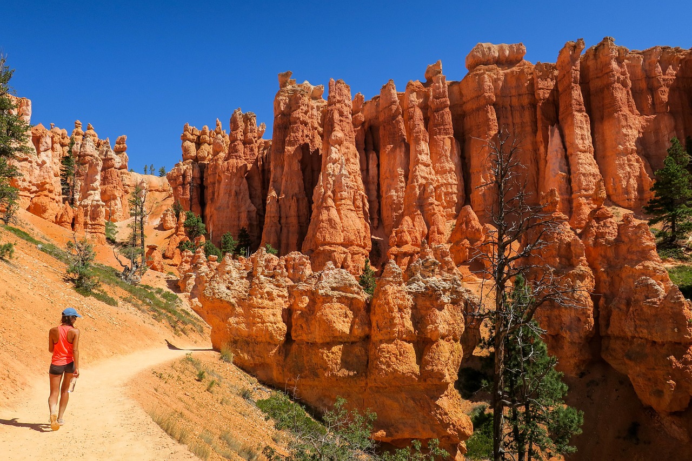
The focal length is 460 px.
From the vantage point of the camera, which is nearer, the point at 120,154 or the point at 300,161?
the point at 300,161

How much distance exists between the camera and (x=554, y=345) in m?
23.4

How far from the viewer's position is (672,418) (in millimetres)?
20000

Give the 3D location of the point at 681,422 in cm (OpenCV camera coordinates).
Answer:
(1437, 823, 1984)

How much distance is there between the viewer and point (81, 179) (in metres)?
57.2

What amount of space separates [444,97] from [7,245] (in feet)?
135

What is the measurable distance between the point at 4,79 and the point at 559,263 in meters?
28.5

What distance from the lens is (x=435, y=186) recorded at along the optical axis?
4572 centimetres

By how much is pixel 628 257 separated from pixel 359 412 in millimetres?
16750

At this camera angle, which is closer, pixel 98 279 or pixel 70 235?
pixel 98 279

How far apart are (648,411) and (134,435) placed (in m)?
22.2

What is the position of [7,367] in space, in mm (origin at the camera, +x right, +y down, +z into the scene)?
(-6866, 2784, 9406)

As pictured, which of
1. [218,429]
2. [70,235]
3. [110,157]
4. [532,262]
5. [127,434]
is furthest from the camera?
[110,157]

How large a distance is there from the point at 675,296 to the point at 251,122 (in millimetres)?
48217

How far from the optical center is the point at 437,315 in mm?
14328

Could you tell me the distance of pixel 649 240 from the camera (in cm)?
2248

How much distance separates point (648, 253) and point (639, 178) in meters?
22.1

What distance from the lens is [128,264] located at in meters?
41.8

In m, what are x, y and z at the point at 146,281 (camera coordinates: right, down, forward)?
(-15.17, 3.87, 35.34)

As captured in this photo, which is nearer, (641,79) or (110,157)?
(641,79)

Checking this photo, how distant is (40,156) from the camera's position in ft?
148

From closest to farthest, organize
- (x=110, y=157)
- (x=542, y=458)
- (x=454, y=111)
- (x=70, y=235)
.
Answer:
(x=542, y=458) → (x=70, y=235) → (x=454, y=111) → (x=110, y=157)

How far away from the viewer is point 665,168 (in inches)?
1350
